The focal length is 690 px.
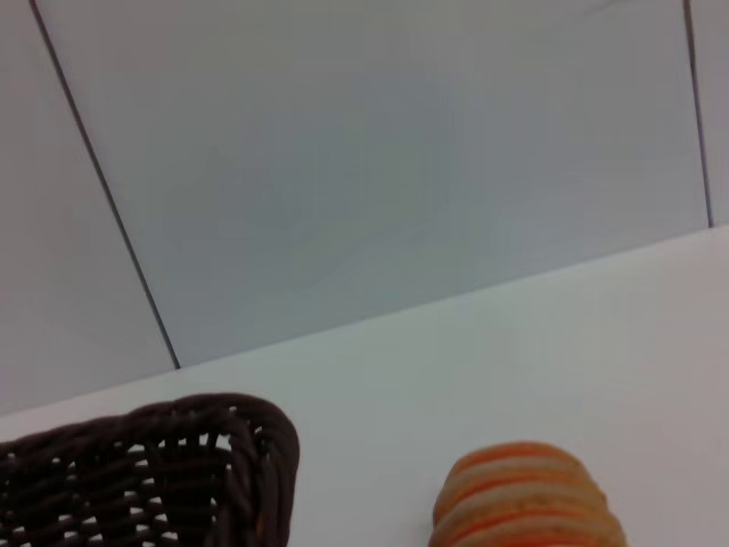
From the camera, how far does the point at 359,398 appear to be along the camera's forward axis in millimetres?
440

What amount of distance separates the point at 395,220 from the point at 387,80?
9.6cm

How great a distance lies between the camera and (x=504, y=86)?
447 millimetres

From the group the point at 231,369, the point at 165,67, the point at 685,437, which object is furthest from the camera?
the point at 231,369

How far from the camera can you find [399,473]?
1.168 ft

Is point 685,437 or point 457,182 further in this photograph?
point 457,182

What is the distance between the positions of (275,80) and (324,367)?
19.9 centimetres

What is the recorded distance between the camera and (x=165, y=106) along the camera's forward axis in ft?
1.508

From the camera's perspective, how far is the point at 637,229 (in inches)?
19.35

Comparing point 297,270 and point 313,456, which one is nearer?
point 313,456

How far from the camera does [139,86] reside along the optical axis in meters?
0.455

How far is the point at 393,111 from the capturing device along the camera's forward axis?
454mm

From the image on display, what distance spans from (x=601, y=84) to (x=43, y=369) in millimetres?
456

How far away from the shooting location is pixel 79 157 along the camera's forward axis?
472mm

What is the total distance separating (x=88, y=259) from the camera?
0.504m

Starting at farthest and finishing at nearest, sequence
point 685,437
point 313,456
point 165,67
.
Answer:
point 165,67
point 313,456
point 685,437

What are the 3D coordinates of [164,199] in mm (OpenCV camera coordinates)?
(-145, -53, 485)

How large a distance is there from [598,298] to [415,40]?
0.693ft

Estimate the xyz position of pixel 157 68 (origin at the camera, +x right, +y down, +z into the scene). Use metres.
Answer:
(-0.139, -0.134, 0.451)

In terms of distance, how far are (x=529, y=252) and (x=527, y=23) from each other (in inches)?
6.14

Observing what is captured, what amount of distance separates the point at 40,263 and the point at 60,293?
0.026m

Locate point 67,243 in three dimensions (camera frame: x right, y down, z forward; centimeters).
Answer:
(-21.8, -2.3, 49.8)
